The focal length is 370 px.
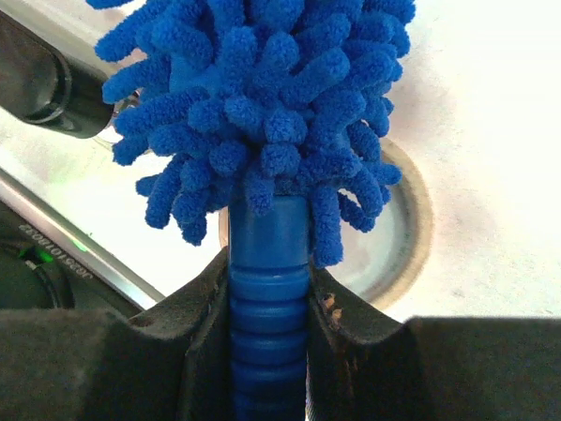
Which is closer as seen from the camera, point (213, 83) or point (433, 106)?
point (213, 83)

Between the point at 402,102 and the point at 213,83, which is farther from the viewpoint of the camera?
the point at 402,102

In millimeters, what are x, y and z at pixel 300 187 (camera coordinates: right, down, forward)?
(5, -6, 96)

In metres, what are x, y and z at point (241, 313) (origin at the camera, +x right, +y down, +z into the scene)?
(-0.010, 0.027, 0.098)

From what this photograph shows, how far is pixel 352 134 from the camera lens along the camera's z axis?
0.10 m

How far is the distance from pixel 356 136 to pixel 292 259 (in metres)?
0.04

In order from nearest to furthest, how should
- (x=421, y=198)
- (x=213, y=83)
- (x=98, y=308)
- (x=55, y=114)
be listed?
(x=213, y=83) → (x=55, y=114) → (x=421, y=198) → (x=98, y=308)

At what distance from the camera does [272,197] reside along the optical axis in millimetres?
90

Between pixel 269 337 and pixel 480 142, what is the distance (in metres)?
0.12

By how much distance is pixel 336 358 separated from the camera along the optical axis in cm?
5.9

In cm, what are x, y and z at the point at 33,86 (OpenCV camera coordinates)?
(-8.0, -4.0, 11.7)

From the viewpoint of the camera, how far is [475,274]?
165mm

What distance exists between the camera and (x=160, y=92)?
0.10 metres

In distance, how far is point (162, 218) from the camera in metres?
0.10

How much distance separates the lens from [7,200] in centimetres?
18.9

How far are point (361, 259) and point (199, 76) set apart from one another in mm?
112

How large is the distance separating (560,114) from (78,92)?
18.7cm

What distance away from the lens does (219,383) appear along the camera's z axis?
88 mm

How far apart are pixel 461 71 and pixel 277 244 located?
0.12m

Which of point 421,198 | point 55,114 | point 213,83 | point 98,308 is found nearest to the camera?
point 213,83

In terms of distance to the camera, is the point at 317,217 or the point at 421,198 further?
the point at 421,198

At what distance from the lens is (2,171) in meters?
0.19

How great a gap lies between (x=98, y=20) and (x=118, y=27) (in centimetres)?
10.4
